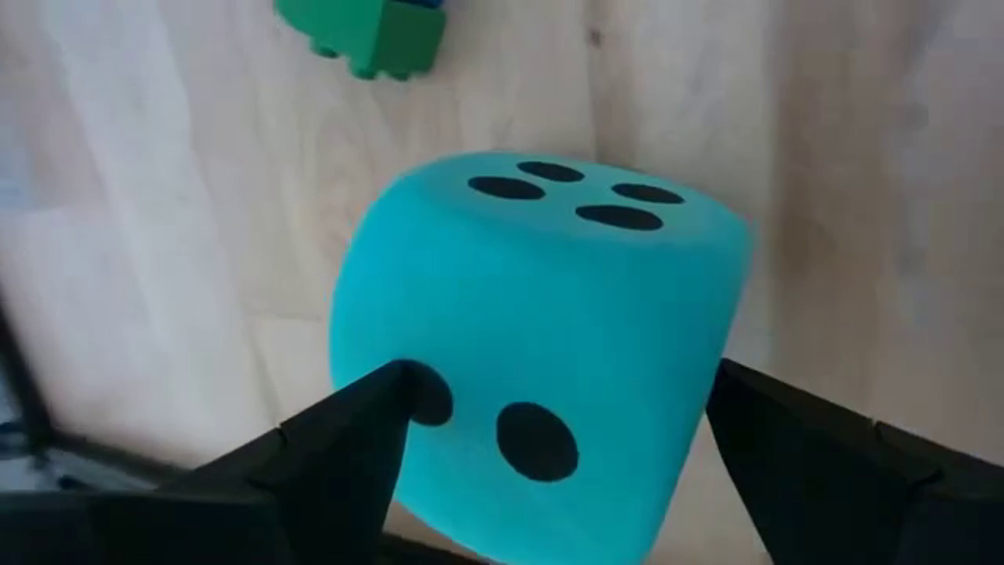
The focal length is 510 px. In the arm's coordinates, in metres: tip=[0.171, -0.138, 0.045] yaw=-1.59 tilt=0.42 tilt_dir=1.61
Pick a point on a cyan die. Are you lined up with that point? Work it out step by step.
Cyan die: pixel (540, 320)
Going straight down, the gripper lands at: (553, 376)
Offset right in the picture ~ 0.005 m (measured in the arm's xy plane; from this camera angle, the point appears left of the landing spot)
Offset up in the picture ~ 0.022 m
Picture right, in the arm's axes = (cos(yaw), sin(yaw)) = (cos(-1.59), sin(-1.59)) = (-0.019, -1.000)
Picture up, in the arm's axes = (-sin(yaw), cos(yaw)) = (1.000, -0.019)
Move = offset right * picture right + offset up * picture up = 0.005 * (-0.019, -1.000) + 0.022 * (1.000, -0.019) = (0.022, -0.005) m
Target = tip + move = (0.171, -0.138) + (0.022, -0.005) = (0.193, -0.143) m
Length of the move = sqrt(0.022**2 + (-0.005)**2) = 0.023 m
Lined up (within 0.02 m)? 0.023 >= 0.02, so no
